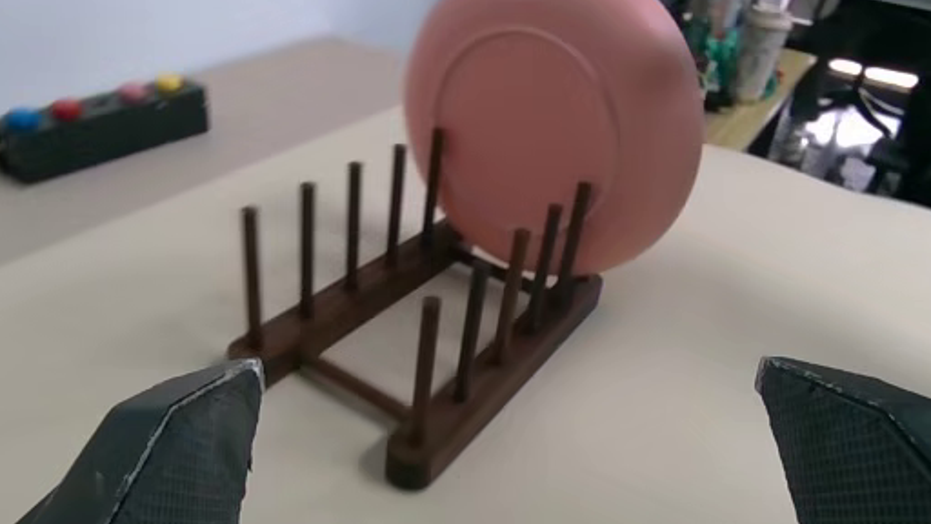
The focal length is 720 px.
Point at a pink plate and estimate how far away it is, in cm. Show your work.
Location: (551, 71)
Opposite edges: (405, 78), (700, 133)
Size in pixels = sqrt((700 - 405)**2 + (133 - 78)**2) = 300 px
Physical size ~ 17.3 cm
Distance from the camera = focal length * physical size / size in pixels = 720 * 17.3 / 300 = 41.5 cm
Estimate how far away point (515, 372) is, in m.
0.375
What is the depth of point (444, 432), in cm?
32.8
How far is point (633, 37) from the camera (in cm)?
35.2
